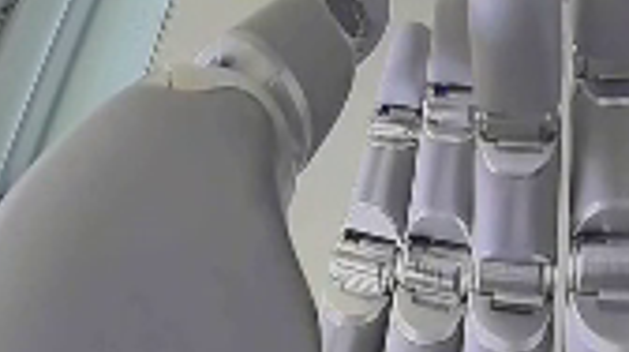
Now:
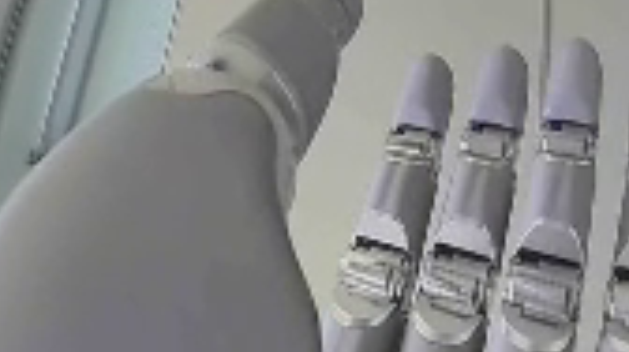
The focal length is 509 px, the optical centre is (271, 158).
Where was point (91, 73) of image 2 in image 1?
[56, 119]
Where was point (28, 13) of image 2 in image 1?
out of view
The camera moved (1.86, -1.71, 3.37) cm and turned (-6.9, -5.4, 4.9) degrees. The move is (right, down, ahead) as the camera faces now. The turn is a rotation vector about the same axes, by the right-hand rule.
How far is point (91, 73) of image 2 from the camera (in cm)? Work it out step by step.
Match in image 1: (56, 119)
Lens distortion: too large to triangulate
Depth: about 176.7 cm
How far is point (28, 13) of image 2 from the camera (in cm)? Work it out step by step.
Match in image 1: out of view, so can't triangulate
Depth: about 170.4 cm
